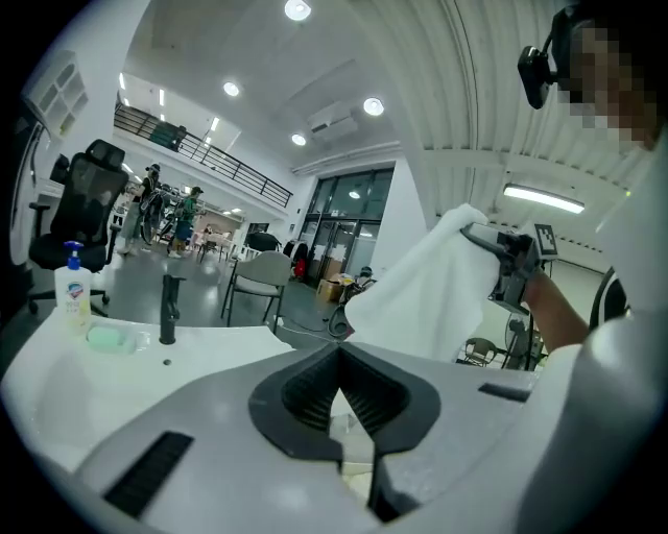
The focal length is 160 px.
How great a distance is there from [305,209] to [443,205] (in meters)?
5.162

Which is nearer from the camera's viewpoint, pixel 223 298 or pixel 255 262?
pixel 255 262

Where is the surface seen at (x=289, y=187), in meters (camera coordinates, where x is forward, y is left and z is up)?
(6.885, 2.154, 3.625)

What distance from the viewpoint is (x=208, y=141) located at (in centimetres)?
389.0

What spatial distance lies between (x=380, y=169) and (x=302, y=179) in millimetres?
3765

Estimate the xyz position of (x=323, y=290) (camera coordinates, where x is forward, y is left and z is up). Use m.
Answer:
(4.031, 0.316, -0.691)

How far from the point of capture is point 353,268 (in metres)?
4.698

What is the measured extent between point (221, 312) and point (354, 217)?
4467 mm

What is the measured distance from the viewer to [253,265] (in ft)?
3.829

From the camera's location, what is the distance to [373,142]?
4534mm

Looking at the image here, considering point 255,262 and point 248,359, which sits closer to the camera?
point 248,359

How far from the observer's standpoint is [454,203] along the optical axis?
250.5 centimetres

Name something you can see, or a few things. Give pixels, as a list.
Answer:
- towel (432,297)

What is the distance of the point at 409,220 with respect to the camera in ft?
12.027

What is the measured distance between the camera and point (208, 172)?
407.4 cm

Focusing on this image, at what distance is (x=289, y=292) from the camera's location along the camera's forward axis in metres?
3.521

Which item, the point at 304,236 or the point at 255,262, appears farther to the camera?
the point at 304,236

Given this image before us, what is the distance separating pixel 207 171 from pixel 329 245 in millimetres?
5032
